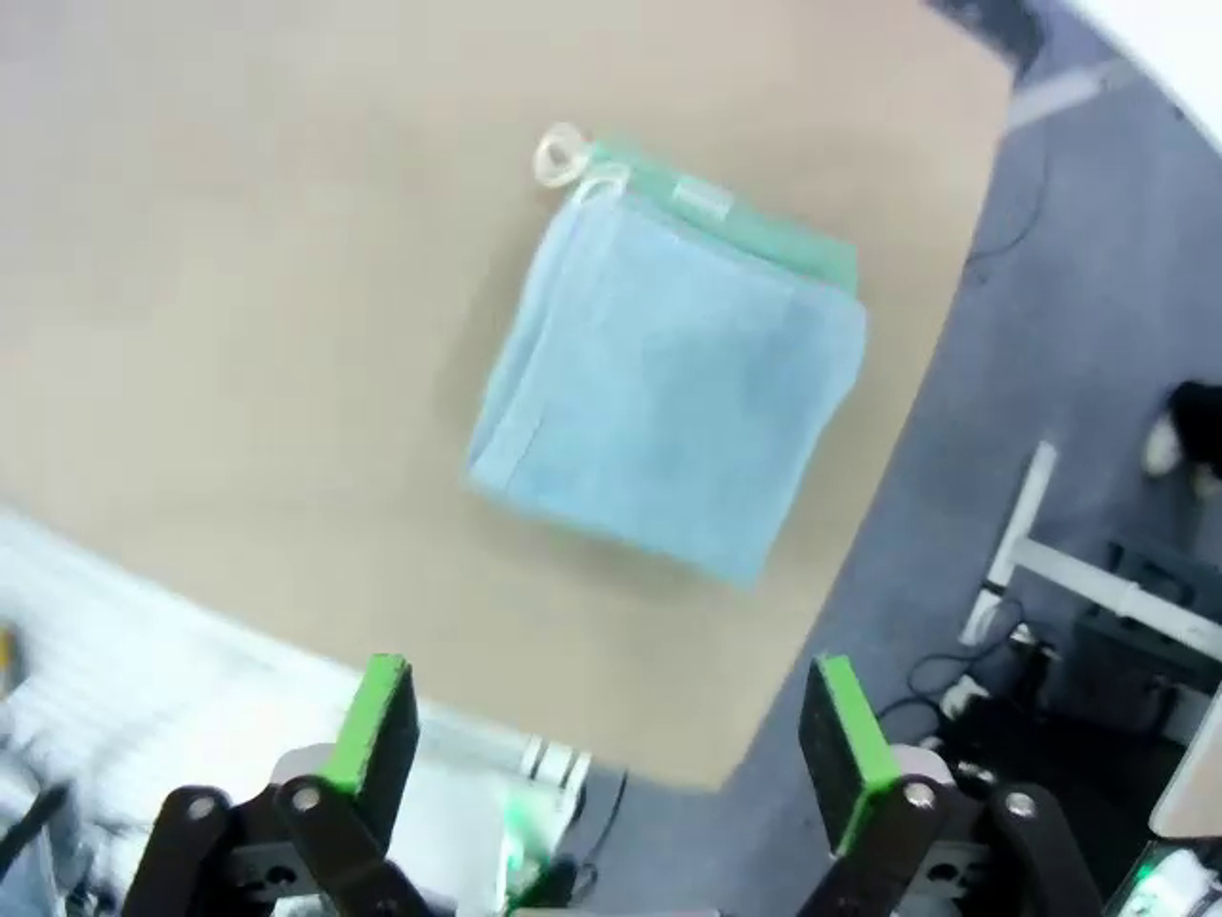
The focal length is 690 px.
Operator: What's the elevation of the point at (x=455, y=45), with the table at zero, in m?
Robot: 0.000
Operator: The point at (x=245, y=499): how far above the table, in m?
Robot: 0.000
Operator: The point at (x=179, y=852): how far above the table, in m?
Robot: 0.338
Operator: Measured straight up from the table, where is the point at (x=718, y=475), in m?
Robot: 0.048
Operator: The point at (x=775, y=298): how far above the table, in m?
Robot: 0.044
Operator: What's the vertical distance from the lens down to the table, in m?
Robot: 0.406
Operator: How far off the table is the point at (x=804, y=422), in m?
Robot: 0.055
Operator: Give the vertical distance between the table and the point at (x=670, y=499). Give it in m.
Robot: 0.048
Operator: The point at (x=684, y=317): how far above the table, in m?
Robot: 0.041
